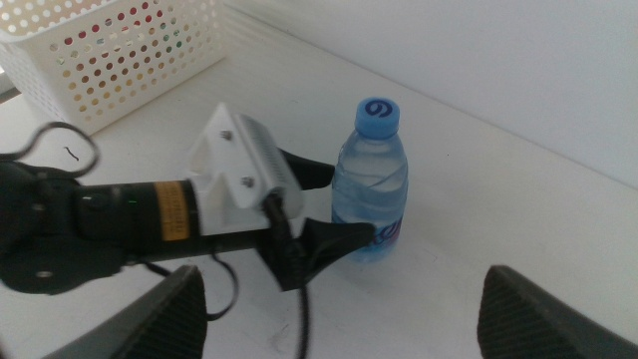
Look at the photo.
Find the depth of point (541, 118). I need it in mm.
~516 mm
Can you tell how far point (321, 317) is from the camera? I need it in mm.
~400 mm
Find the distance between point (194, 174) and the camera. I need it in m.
~0.324 m
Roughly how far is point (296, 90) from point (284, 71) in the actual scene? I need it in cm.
~4.6 cm
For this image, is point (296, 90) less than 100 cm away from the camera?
yep
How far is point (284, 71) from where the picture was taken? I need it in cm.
~63.8 cm
